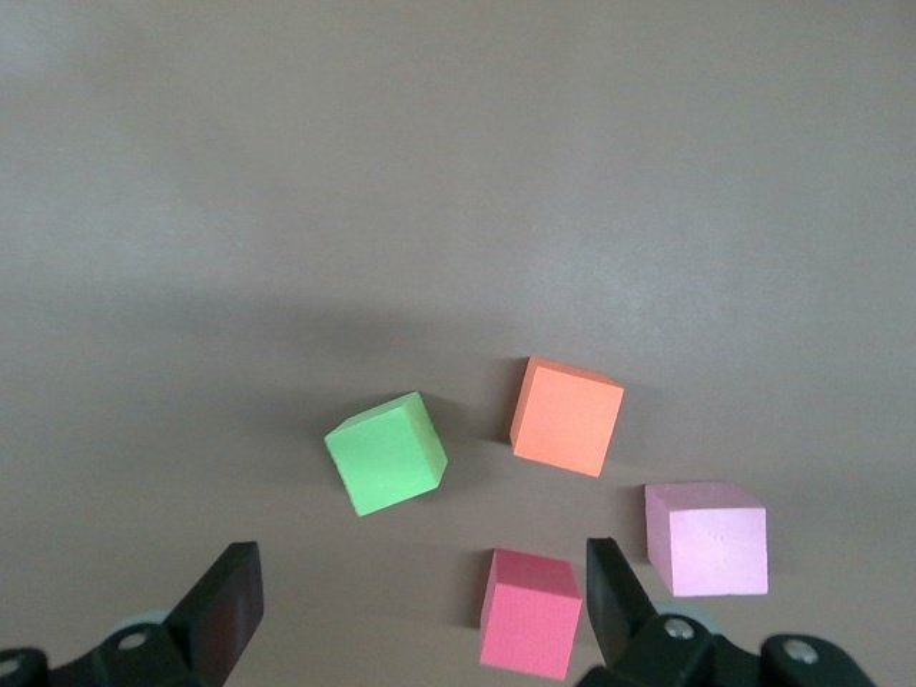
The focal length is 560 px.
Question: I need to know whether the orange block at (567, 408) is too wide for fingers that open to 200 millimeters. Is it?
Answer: Nope.

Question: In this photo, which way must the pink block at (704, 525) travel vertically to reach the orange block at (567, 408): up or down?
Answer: up

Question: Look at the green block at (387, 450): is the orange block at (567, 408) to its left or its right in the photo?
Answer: right

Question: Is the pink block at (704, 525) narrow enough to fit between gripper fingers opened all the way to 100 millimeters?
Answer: Yep.

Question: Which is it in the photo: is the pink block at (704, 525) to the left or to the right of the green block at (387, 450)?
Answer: right

